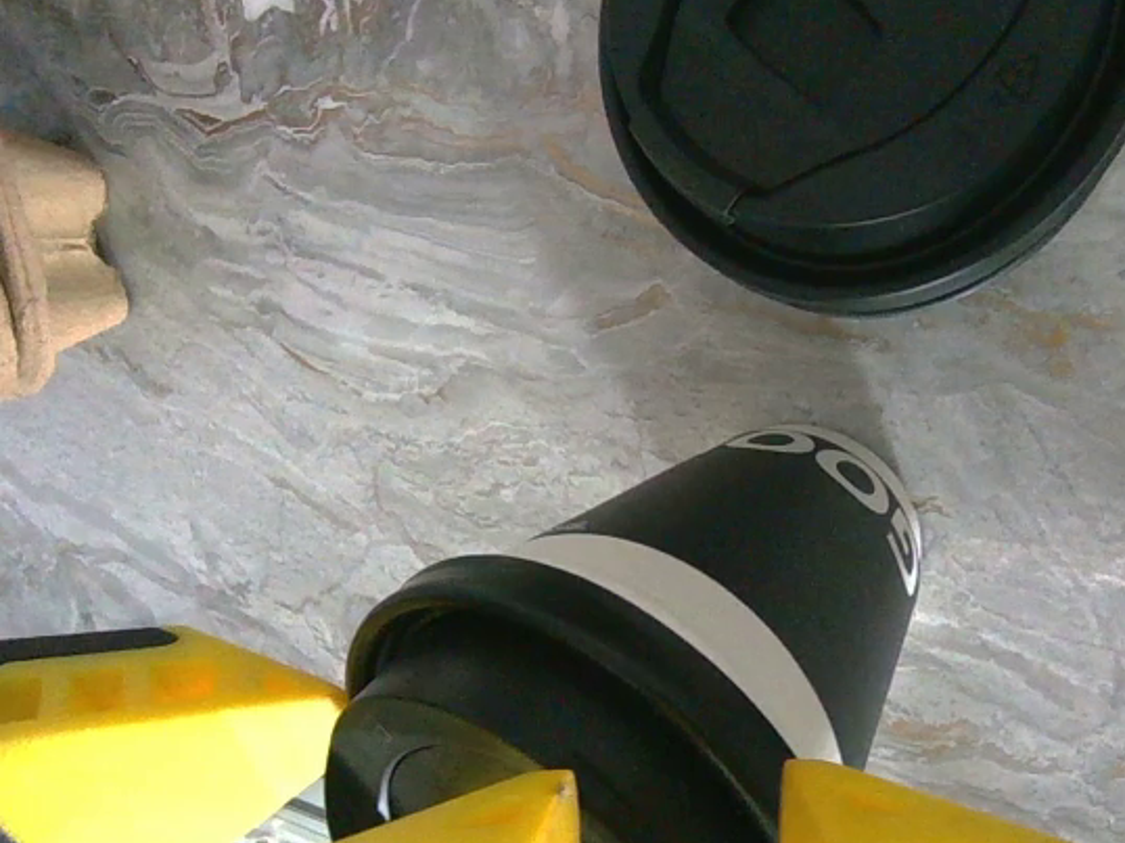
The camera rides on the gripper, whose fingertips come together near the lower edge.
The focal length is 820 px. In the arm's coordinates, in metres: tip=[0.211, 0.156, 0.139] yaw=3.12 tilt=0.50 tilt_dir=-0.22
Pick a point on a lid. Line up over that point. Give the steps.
Lid: pixel (862, 149)
Going straight down, the gripper lands at: (734, 732)
Offset right in the picture ≈ -0.001 m
Offset up in the picture ≈ 0.071 m
Picture right, in the arm's axes = (cos(yaw), sin(yaw)) = (cos(3.12), sin(3.12)) = (-1.000, 0.022)
Picture up, in the arm's axes = (-sin(yaw), cos(yaw)) = (-0.022, -1.000)
Move = offset right × picture right + offset up × picture up = -0.001 × (-1.000, 0.022) + 0.071 × (-0.022, -1.000) = (-0.001, -0.071) m
New position = tip + move = (0.211, 0.156) + (-0.001, -0.071) = (0.210, 0.085) m
Distance to move = √((-0.001)² + (-0.071)²) = 0.071 m
Lined up before moving (within 0.02 m)? 0.071 ≥ 0.02, so no
